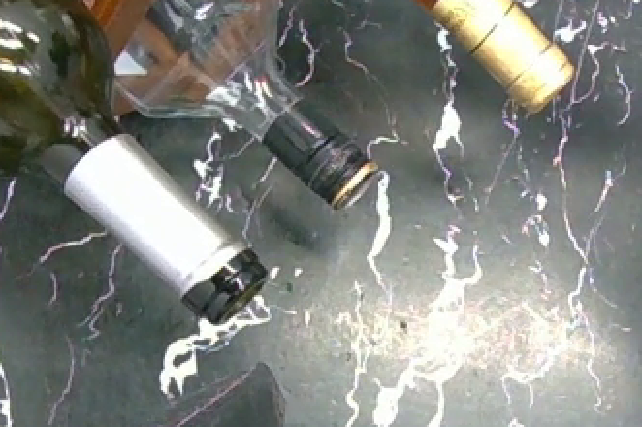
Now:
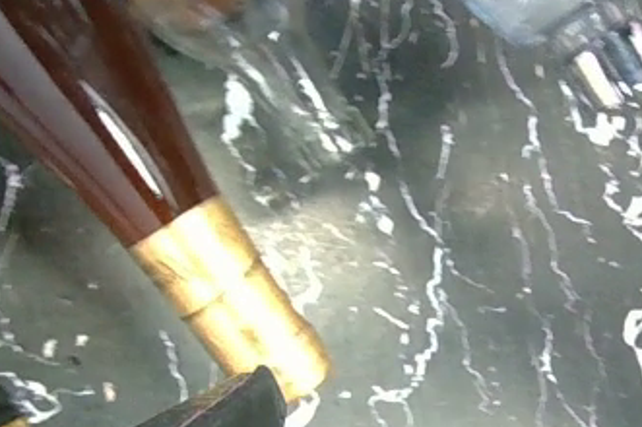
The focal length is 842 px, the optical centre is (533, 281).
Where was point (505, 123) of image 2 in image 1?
out of view
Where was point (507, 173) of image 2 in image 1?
out of view
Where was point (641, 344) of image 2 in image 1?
out of view
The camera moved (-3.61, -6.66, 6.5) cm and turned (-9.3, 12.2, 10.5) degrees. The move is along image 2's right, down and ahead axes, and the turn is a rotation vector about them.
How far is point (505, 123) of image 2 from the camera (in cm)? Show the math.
In image 1: out of view, so can't triangulate
Depth by eye ≈ 43.8 cm
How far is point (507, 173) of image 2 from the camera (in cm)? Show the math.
In image 1: out of view, so can't triangulate
Depth by eye ≈ 43.6 cm
